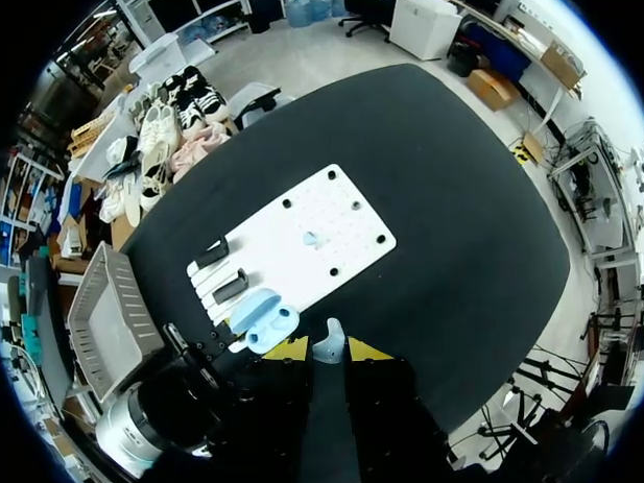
How far back is the point at column 193, row 146 relative to the point at column 513, row 217, as seen by the camera, in cm? -> 26.3
How far back is the point at column 355, row 169 relative to the point at column 402, row 340, as seen by the camera, in cm? -> 5.4
Next, the distance between the point at column 355, row 169 and the point at column 289, row 196. I need it in cm. -> 11.3
